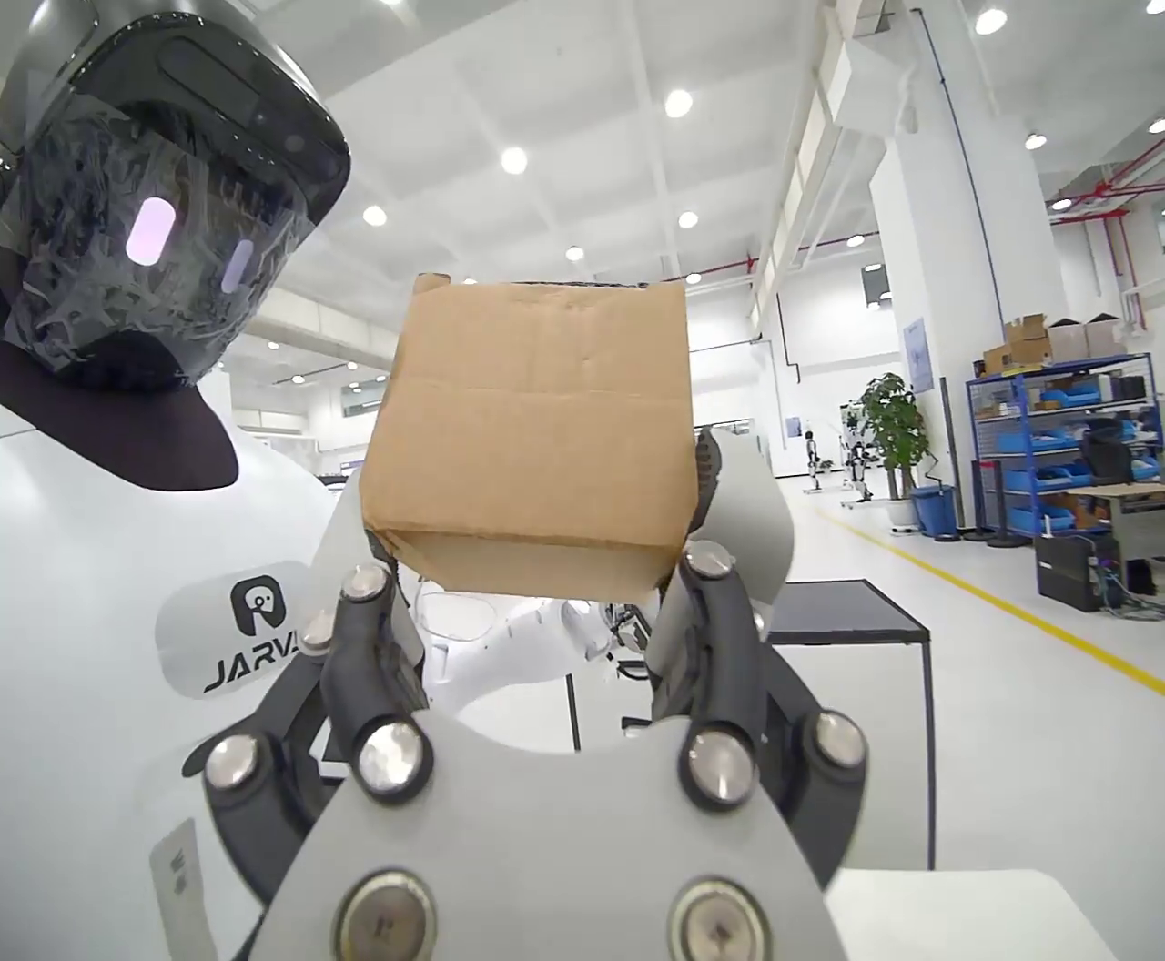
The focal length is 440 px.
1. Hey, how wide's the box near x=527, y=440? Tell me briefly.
The box near x=527, y=440: about 78 millimetres.
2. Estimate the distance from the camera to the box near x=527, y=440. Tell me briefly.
It's 108 millimetres away.
